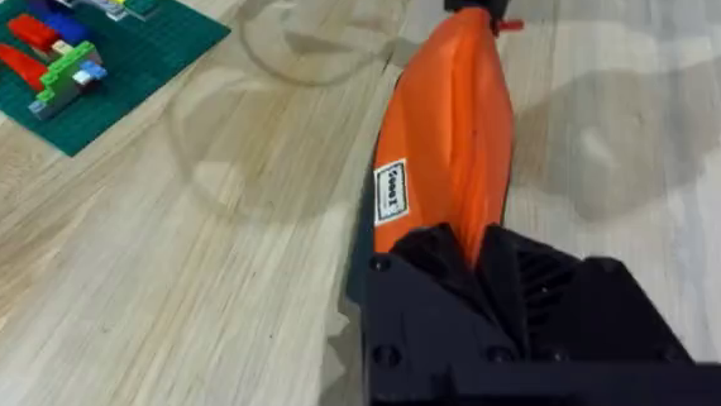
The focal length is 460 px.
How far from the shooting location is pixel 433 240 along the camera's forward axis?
0.177 meters

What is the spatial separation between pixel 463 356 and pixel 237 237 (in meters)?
0.188

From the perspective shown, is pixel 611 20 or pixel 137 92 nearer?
pixel 137 92

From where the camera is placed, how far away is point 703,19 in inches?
18.15

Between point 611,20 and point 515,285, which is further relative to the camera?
point 611,20

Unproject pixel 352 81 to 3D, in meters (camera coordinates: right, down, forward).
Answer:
(-0.007, -0.096, 0.364)

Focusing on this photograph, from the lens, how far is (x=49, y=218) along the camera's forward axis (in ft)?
0.907

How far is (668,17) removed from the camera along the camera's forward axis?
0.457 m

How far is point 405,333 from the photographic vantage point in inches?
5.29

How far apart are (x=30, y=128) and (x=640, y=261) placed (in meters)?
0.414

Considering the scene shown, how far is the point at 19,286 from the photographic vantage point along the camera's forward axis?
0.831 feet

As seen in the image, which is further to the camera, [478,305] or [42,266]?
[42,266]

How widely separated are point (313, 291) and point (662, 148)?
29.3 centimetres

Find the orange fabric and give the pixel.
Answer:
[453, 120]

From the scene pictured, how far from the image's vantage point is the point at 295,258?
0.280 m

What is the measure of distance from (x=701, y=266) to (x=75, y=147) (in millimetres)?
422

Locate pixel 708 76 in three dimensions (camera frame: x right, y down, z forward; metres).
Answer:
(0.311, -0.113, 0.415)

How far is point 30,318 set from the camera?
9.65 inches
